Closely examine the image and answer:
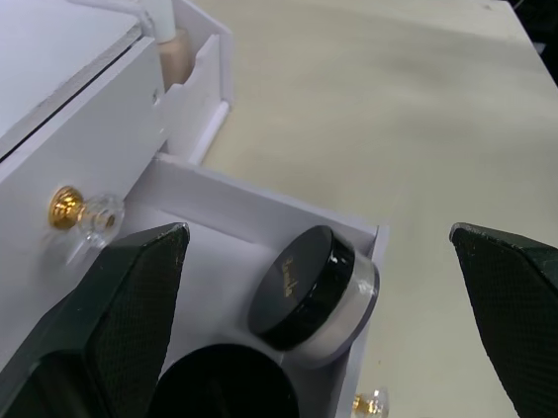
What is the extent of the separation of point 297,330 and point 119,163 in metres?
0.092

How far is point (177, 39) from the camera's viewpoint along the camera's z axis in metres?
0.242

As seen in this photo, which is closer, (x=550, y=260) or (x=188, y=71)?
(x=550, y=260)

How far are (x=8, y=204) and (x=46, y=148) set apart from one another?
0.019 m

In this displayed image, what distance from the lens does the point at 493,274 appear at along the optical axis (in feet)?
0.270

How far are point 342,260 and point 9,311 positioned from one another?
0.349ft

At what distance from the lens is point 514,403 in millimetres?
74

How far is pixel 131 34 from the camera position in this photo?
15.1 centimetres

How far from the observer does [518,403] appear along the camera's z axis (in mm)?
73

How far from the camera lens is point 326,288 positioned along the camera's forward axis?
139 millimetres

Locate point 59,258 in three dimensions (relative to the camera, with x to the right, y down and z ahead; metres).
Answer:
(-0.070, 0.016, 0.125)

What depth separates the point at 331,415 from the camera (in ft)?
0.464

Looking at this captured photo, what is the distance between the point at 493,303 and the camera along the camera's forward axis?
82mm

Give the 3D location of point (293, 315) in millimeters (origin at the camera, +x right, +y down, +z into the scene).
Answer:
(5, 38, 140)

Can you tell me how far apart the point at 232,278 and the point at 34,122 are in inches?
5.00

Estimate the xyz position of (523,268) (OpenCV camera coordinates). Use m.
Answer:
(0.046, 0.011, 0.071)

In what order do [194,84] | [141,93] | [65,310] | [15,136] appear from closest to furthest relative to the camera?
[65,310], [15,136], [141,93], [194,84]

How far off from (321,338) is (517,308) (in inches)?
3.14

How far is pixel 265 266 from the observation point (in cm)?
21.5

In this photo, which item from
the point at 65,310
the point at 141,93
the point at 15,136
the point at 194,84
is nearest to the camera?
the point at 65,310

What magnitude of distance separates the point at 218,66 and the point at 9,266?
0.711ft

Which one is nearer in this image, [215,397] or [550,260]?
[550,260]
